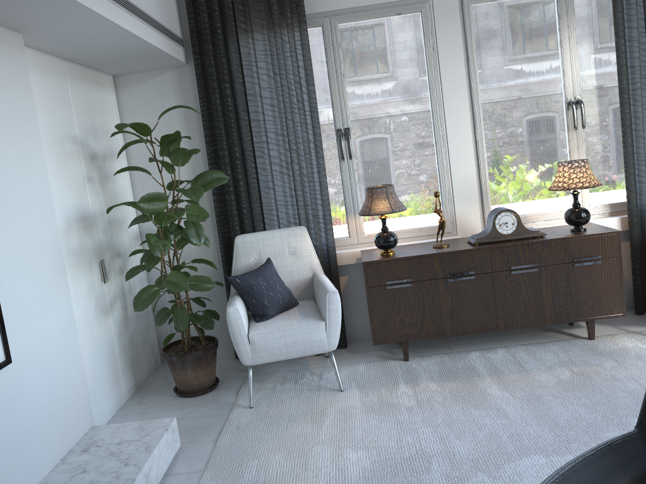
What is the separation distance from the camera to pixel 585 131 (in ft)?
11.4

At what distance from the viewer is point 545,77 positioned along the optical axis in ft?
11.3

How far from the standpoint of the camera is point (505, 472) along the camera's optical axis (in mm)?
2009

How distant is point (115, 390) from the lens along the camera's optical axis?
302 cm

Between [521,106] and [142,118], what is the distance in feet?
7.78

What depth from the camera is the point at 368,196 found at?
3.14 m

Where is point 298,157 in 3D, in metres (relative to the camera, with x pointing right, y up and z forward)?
(-0.15, 0.37, 3.38)

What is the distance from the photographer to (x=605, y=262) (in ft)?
9.96

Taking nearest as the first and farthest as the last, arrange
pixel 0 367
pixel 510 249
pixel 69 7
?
pixel 0 367 → pixel 69 7 → pixel 510 249

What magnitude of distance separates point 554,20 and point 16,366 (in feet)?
11.0

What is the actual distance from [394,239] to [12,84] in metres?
1.99

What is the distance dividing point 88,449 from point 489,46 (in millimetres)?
3038

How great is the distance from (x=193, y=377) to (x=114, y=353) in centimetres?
45

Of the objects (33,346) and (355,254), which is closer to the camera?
(33,346)

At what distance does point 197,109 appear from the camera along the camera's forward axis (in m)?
3.52

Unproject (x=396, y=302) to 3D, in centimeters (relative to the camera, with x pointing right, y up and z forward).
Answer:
(41, -46, 311)

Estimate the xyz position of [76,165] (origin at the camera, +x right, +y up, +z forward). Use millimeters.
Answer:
(-1278, 281, 2892)

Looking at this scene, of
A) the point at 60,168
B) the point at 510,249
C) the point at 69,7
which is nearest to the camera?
the point at 69,7

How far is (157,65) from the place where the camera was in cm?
338

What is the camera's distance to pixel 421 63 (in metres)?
3.45

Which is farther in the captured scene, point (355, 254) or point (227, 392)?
point (355, 254)

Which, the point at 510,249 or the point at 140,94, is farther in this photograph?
the point at 140,94

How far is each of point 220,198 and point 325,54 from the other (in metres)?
1.10
